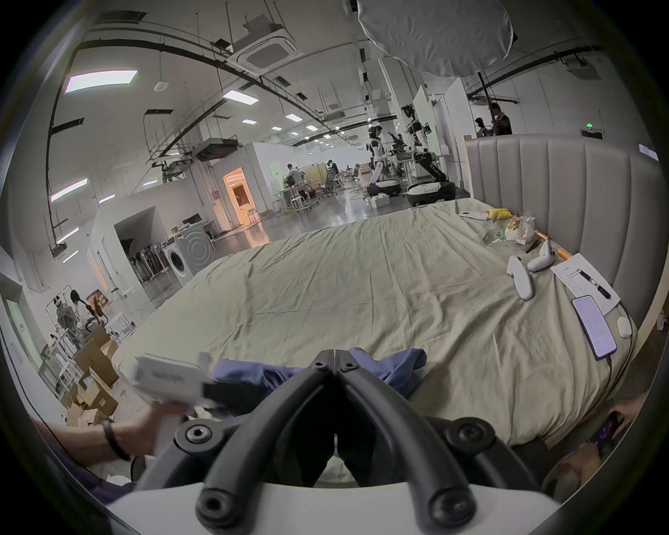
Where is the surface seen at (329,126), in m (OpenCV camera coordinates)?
(-0.192, -5.254, 6.141)

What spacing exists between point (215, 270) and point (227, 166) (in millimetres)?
7280

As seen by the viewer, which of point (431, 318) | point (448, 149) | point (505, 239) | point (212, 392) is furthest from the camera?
point (448, 149)

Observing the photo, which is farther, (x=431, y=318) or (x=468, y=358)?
(x=431, y=318)

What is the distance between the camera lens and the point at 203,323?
1.951 ft

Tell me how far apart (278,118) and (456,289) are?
27.102ft

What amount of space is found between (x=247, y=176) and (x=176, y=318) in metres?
7.202

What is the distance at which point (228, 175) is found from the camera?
21.160 feet

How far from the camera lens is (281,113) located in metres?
5.773

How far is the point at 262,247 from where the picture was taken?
1.265 m

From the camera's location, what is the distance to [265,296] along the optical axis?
647 millimetres

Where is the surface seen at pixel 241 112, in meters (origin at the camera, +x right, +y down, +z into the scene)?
(-3.446, -5.749, 5.311)

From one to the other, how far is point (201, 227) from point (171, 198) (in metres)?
5.037

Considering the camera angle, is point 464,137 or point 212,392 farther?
point 464,137

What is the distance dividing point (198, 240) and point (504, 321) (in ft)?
10.632

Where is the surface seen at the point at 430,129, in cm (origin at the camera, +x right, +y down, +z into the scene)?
(129.6, -187.2, 205.3)

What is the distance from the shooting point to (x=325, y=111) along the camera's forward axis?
6.014 meters

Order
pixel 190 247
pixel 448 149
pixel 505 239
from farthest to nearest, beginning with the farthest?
1. pixel 448 149
2. pixel 190 247
3. pixel 505 239

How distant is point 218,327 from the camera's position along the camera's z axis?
54.7cm

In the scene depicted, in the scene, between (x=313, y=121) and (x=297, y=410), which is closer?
(x=297, y=410)

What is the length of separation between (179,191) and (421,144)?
7810 mm

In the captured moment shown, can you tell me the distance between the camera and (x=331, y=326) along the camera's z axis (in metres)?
0.440

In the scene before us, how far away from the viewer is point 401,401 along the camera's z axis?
0.197 ft
